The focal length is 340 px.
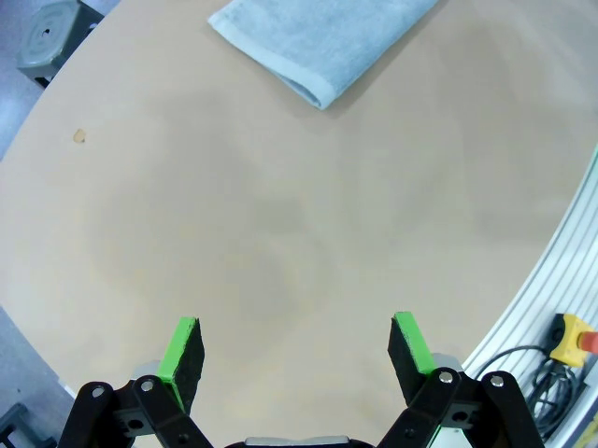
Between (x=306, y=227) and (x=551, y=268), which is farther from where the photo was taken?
(x=551, y=268)

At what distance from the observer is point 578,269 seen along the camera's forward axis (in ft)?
1.53

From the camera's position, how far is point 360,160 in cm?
32.2

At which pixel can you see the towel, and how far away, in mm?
(321, 36), 318 mm

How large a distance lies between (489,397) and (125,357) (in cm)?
35.7

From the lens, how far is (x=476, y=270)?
0.33 meters

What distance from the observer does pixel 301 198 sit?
0.32 m

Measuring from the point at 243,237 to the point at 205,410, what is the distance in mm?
196

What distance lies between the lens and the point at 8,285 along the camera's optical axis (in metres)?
0.32

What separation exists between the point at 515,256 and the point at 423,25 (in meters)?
0.28

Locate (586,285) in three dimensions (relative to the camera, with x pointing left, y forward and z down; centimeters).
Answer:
(-55.0, 46.9, 10.5)

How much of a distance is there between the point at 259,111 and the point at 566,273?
0.57 m

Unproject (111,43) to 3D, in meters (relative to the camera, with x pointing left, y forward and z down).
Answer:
(0.220, 0.317, -0.222)

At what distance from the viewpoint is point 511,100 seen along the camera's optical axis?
12.71 inches

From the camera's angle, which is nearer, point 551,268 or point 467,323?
point 467,323

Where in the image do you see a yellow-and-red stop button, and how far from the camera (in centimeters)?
[572, 338], 40.9 centimeters

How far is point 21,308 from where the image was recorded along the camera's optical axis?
0.32 metres

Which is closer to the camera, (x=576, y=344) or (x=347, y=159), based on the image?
(x=347, y=159)

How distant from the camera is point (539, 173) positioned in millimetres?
325
